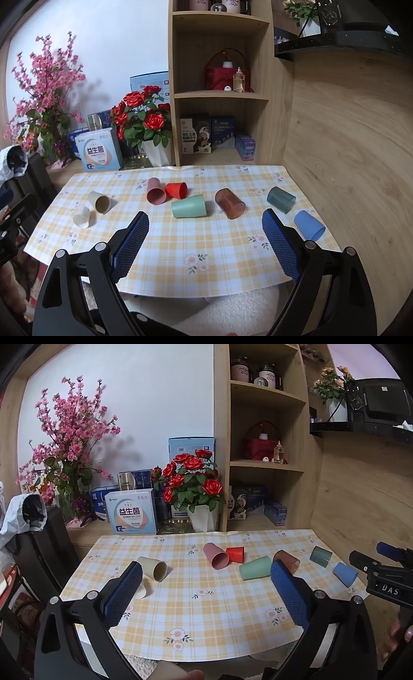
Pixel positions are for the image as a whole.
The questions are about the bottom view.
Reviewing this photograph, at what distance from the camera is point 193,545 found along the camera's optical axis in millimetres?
706

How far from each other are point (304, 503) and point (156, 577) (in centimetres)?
80.8

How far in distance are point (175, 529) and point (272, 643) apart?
2.432 ft

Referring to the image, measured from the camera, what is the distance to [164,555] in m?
0.629

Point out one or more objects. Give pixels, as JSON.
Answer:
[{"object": "black chair", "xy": [43, 551]}]

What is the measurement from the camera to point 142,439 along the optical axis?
89.0 cm

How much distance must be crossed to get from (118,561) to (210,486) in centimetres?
49.4

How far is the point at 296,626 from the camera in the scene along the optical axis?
1.016 feet

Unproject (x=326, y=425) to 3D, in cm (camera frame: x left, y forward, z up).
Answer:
(-53.7, 46.9, 39.9)

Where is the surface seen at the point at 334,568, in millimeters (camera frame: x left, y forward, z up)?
(-525, 460, -217)

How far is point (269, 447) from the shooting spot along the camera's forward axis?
2.624 ft

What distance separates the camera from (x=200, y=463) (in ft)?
1.883

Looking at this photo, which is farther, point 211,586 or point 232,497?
point 232,497

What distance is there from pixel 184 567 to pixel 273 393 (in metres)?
0.851

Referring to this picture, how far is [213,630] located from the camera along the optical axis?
0.333 m

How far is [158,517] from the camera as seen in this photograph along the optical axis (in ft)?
3.096

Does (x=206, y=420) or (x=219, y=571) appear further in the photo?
(x=206, y=420)
